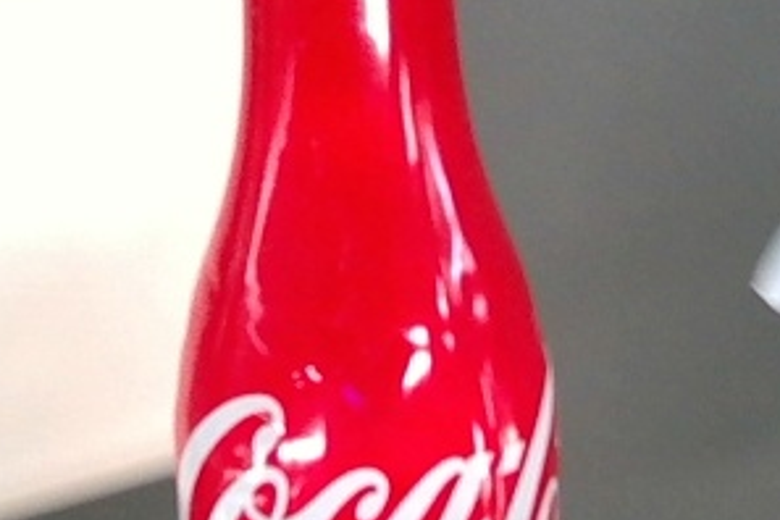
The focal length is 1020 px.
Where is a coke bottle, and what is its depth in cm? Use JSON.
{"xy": [363, 421], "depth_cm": 11.4}
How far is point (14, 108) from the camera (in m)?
0.337
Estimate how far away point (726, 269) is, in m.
0.375
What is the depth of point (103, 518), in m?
0.382
